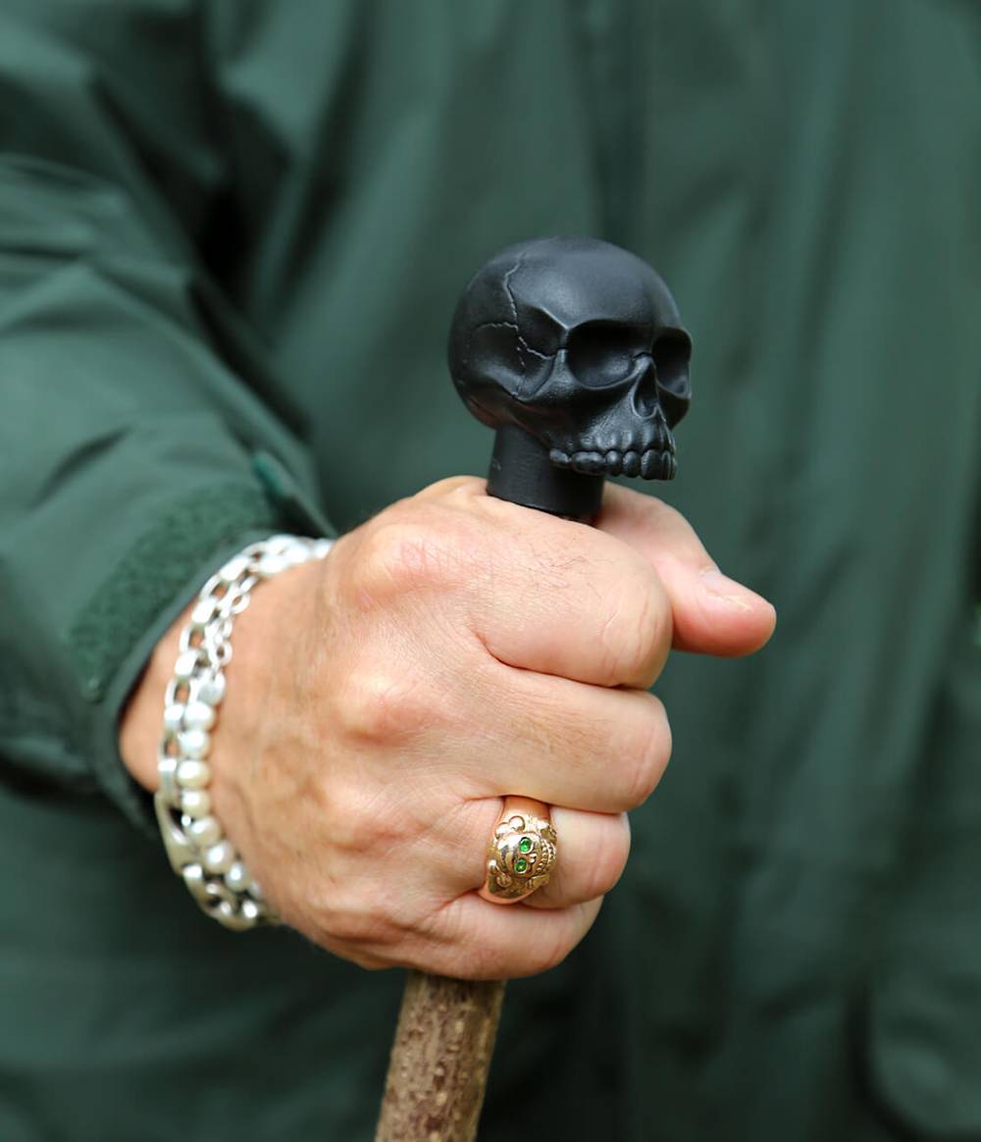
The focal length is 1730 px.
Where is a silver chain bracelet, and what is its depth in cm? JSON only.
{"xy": [194, 735], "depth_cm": 33.7}
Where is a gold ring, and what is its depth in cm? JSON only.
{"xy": [520, 854], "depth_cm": 29.9}
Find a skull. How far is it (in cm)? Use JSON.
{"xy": [575, 354], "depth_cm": 29.4}
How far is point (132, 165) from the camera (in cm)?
44.9
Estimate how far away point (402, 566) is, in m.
0.300
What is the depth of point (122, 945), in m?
0.453
